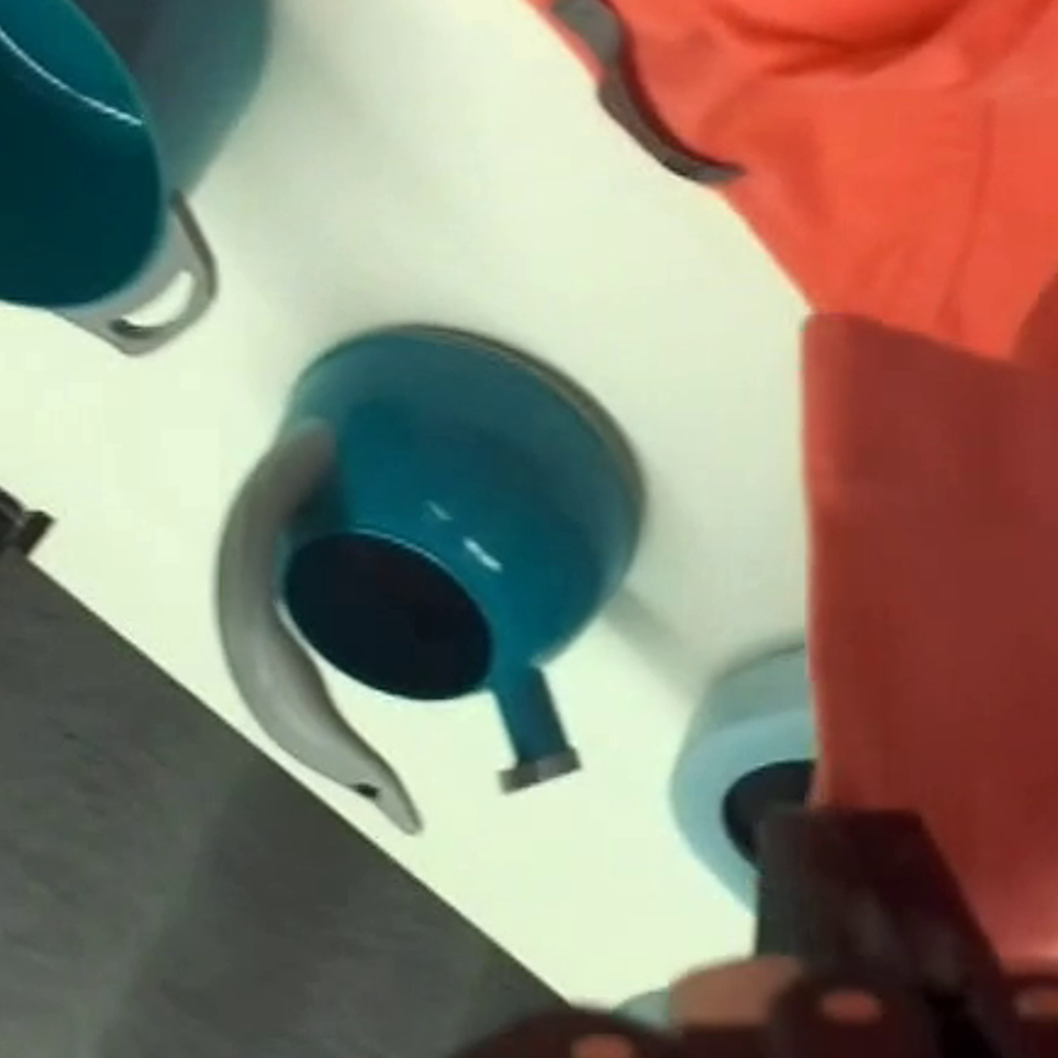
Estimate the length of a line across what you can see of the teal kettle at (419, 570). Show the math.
Physical span: about 14.5 cm
Opposite edges: (360, 792), (482, 340)
Span in the image = sqrt((482 - 360)^2 + (792 - 340)^2) = 468 px
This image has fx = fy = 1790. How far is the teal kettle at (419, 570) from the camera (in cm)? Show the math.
Depth = focal length * physical span / span in the image = 1790 * 14.5 / 468 = 55.5 cm
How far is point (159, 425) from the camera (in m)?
0.639
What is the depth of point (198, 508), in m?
0.668
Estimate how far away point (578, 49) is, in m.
0.460
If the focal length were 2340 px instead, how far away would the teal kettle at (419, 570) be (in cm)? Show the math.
Depth = focal length * physical span / span in the image = 2340 * 14.5 / 468 = 72.5 cm
